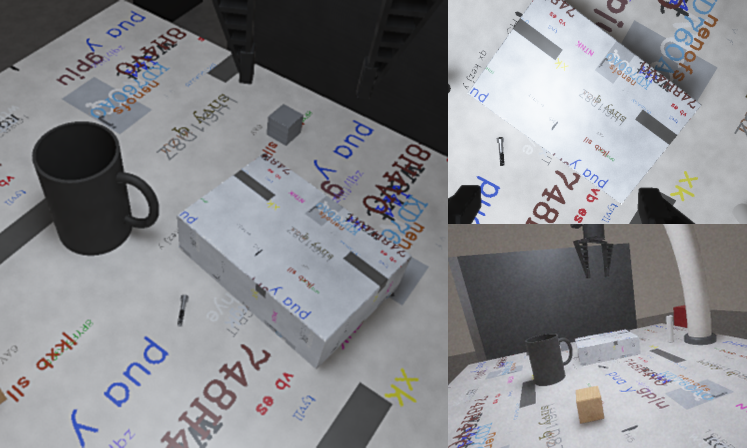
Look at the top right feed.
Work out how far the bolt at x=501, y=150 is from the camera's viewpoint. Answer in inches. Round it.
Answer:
Approximately 15 inches.
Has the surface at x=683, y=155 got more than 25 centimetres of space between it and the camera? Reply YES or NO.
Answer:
YES
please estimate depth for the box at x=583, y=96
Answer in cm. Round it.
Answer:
The depth is 33 centimetres.
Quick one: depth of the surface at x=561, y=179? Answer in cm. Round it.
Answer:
40 centimetres from the camera.
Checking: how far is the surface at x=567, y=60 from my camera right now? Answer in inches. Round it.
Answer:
I'd estimate 13 inches.
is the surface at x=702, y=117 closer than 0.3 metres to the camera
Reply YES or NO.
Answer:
NO
